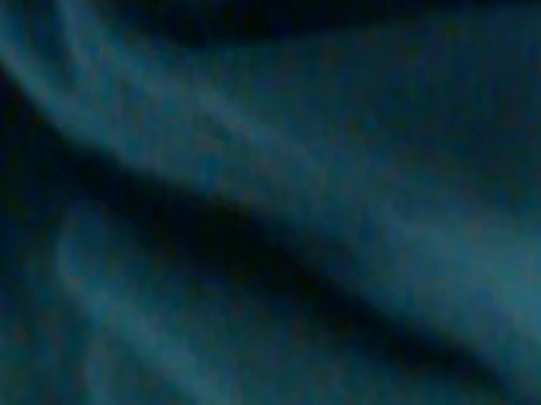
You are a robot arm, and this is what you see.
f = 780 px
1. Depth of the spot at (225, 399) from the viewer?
15.8 centimeters
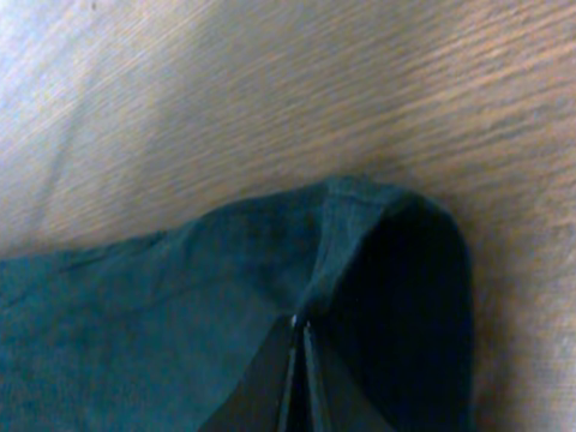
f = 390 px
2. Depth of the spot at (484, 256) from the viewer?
9.9 centimeters
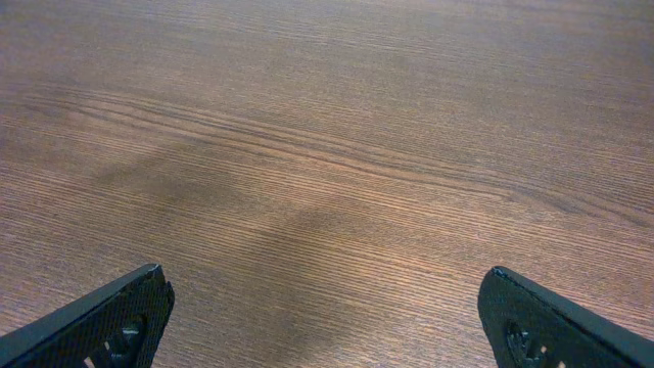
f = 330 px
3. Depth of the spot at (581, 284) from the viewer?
21.5 centimeters
